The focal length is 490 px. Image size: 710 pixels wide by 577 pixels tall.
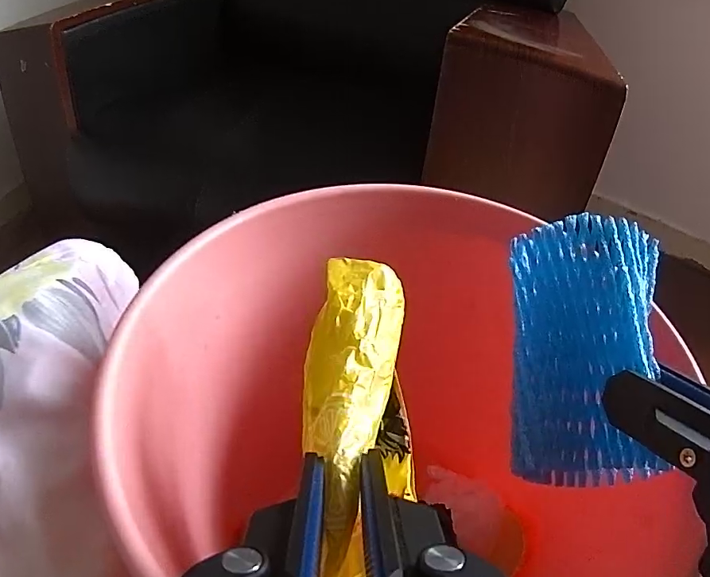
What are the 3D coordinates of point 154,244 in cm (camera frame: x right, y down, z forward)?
(-28.5, -6.8, 66.0)

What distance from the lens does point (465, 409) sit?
0.288 meters

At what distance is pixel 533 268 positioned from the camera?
165 mm

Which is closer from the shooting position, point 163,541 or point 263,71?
point 163,541

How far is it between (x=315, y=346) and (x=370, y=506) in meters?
0.054

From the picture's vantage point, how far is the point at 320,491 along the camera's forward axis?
0.334ft

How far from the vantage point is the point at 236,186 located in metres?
0.587

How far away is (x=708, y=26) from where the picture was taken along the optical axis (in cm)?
76.9

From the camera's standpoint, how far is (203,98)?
29.64 inches

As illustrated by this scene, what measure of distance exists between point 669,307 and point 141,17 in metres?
1.253

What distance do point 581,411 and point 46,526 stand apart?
17.7cm

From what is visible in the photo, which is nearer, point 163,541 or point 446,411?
point 163,541

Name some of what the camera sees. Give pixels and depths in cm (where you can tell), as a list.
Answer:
- crinkled yellow foil wrapper (355, 362): 13.0 cm
- blue foam net sleeve (583, 354)
- round pink plastic basin (158, 314): 16.8 cm

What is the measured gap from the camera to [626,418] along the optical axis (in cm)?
12.4

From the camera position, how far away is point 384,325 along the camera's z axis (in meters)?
0.139

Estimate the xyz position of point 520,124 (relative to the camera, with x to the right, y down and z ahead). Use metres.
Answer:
(0.159, -0.162, 0.440)

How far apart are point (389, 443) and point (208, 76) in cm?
87.6

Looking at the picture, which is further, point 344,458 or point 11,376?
point 11,376
